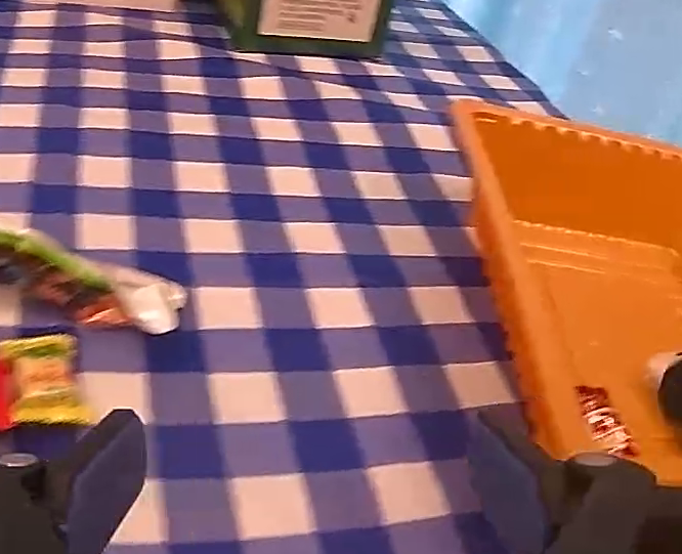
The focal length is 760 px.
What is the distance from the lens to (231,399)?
313mm

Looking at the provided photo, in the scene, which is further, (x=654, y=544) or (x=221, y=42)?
(x=221, y=42)

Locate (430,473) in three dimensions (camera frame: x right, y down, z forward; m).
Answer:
(0.037, 0.081, 0.306)

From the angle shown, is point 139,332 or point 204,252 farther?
point 204,252

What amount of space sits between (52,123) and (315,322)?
0.689 feet

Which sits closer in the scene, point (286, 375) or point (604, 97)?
point (286, 375)

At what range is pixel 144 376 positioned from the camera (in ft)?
1.019

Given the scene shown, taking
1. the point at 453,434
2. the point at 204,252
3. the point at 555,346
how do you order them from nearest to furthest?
the point at 555,346
the point at 453,434
the point at 204,252

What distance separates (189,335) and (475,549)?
0.154m

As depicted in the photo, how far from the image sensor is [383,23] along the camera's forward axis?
0.594 metres

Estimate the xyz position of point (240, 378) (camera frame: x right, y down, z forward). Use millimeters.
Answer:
(-43, 43, 324)

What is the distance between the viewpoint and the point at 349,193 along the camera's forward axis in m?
0.456

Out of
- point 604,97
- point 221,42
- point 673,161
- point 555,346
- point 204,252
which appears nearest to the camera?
point 555,346

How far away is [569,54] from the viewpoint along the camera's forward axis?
94.7 centimetres

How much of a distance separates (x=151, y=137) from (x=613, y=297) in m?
0.292

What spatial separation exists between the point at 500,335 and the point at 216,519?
18.3 cm

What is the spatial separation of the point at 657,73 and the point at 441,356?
75.0 centimetres

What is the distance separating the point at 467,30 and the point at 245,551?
61.2cm

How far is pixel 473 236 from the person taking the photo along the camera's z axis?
1.477ft

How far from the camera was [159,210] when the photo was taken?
15.67 inches

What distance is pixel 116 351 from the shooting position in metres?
0.317

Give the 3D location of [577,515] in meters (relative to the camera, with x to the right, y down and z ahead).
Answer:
(0.028, 0.029, 0.086)

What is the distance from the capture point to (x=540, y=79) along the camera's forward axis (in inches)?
38.23
